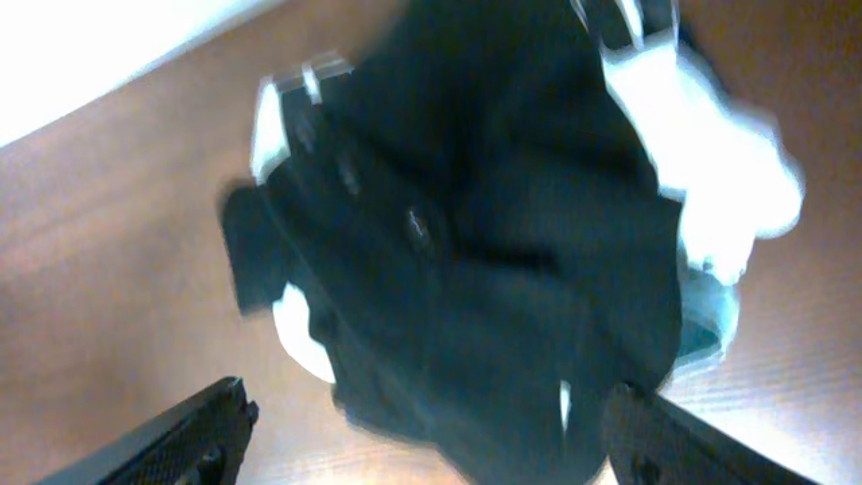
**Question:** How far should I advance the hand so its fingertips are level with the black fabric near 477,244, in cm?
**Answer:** about 13 cm

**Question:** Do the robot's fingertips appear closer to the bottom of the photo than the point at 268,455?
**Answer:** no

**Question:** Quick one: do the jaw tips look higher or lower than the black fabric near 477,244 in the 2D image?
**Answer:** lower

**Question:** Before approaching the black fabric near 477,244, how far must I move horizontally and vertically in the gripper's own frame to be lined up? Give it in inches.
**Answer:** right: 1 in, then down: 1 in

